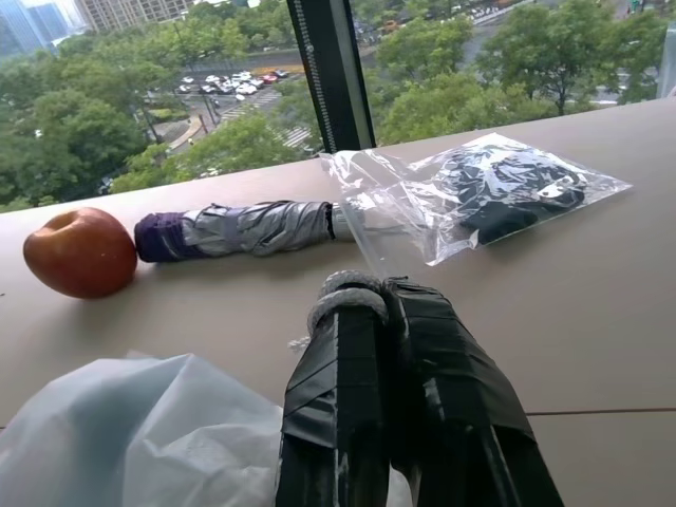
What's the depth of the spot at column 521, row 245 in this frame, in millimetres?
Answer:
Looks like 298 mm.
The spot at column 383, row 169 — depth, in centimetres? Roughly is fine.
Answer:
The depth is 36 cm.
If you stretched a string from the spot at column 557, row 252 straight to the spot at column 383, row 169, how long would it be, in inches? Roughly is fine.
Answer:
Around 6 in, point to point.
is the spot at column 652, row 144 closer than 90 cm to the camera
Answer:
yep
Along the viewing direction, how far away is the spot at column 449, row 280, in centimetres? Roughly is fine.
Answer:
29 cm.
